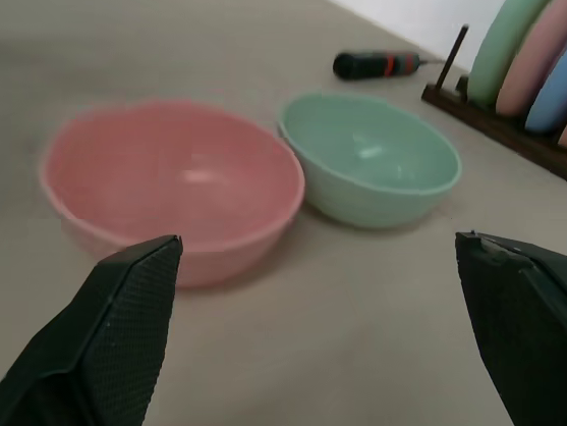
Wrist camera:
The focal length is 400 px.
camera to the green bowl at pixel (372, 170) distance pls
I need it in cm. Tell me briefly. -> About 33.0 centimetres.
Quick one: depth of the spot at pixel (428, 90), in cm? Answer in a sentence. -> That's 50.0 centimetres.
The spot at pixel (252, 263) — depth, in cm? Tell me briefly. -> Somewhere near 22.4 centimetres.
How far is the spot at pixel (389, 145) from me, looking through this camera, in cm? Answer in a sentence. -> The depth is 33.9 centimetres.
